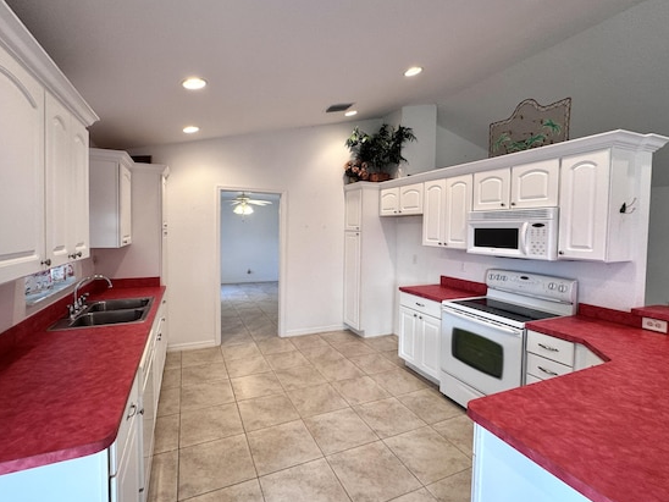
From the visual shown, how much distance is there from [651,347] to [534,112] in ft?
7.72

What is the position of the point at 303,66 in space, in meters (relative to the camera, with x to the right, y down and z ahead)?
(-0.22, -1.29, 2.29)

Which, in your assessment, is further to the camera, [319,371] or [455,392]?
[319,371]

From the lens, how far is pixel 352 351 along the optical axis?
415cm

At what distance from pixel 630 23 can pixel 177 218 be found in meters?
4.35

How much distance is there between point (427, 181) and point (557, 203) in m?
1.38

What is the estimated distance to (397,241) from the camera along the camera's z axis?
4.66m

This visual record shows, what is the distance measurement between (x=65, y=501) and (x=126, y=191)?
248 centimetres

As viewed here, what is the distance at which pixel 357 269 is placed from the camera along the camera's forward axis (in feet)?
14.9

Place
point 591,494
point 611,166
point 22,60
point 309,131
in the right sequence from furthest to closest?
point 309,131
point 611,166
point 22,60
point 591,494

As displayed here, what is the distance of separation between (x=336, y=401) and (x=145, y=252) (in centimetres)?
239

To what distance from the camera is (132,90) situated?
2.11 m

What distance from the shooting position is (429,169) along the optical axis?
4.23 metres

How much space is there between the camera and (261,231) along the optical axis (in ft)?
30.9

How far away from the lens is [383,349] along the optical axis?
4.21 meters

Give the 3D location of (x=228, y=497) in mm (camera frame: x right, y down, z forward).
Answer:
(-607, 1406, 1911)

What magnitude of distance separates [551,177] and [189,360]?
3881 mm

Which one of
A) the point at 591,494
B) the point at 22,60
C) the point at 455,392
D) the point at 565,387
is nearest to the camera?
the point at 591,494

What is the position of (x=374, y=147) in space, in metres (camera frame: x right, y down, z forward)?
(0.51, -1.36, 4.34)

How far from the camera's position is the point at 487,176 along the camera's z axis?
9.67ft

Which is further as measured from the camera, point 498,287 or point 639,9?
point 498,287

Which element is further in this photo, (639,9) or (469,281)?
(469,281)

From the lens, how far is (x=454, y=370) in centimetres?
296
